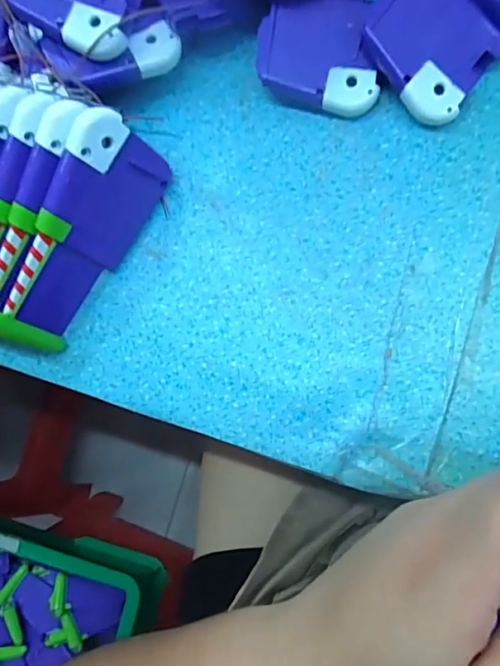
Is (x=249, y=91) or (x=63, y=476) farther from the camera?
(x=63, y=476)

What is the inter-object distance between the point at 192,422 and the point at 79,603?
371 millimetres

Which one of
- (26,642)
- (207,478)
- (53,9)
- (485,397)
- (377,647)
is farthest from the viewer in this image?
(26,642)

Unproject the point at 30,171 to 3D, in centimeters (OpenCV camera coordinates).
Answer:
(-10.2, -7.5, 24.2)

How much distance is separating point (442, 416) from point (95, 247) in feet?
0.631

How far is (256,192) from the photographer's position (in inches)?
10.28

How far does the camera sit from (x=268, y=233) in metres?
0.257

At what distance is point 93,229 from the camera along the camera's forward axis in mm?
256

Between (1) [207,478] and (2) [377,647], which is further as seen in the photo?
(1) [207,478]

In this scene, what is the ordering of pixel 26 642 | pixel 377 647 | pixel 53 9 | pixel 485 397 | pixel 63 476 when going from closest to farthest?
pixel 377 647
pixel 485 397
pixel 53 9
pixel 26 642
pixel 63 476

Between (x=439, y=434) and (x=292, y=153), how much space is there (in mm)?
160

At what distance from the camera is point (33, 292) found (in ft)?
0.832

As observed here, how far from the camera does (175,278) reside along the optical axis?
0.877 feet

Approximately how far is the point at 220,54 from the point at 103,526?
1000 mm

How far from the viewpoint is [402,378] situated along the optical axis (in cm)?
23.1

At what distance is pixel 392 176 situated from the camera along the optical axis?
24.4 centimetres

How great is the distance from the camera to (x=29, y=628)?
52.2cm

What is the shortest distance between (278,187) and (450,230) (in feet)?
0.294

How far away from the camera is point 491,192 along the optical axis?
230mm

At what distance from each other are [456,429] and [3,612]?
1.714ft

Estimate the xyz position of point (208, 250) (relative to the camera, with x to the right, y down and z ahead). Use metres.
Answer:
(-0.021, -0.043, 0.264)

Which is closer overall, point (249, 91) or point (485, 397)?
point (485, 397)

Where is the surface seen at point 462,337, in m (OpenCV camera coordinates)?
(0.101, 0.002, 0.225)
